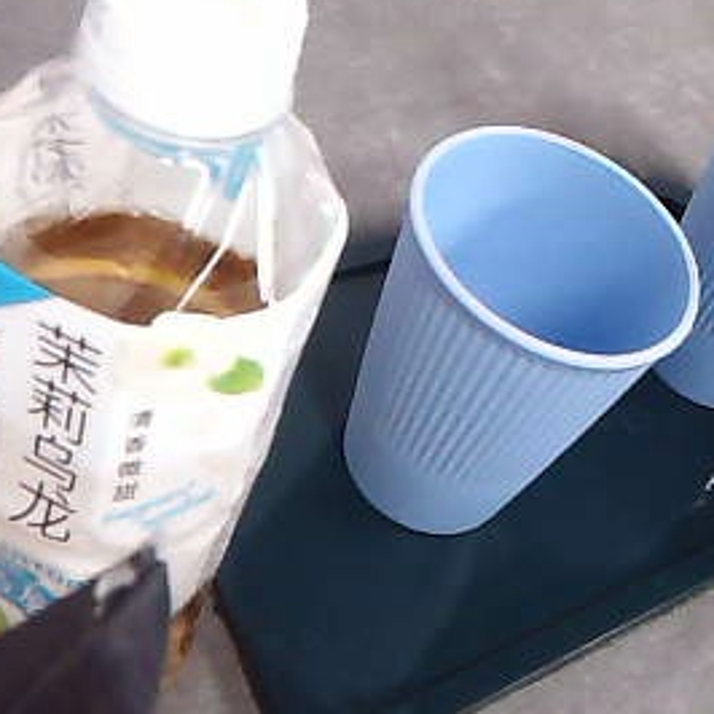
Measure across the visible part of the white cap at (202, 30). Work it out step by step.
True size ≈ 2.9 cm
Edges: (87, 3), (296, 53)
Apparent size = √((296 − 87)² + (53 − 3)²) = 215 px
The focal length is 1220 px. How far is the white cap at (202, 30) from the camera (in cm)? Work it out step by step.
Depth = focal length × true size ÷ apparent size = 1220 × 2.9 ÷ 215 = 16.5 cm
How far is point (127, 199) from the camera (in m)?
0.185
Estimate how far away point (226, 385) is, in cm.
20.4
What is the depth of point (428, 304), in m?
0.305
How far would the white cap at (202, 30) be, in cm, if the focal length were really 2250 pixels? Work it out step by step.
Depth = focal length × true size ÷ apparent size = 2250 × 2.9 ÷ 215 = 30.3 cm
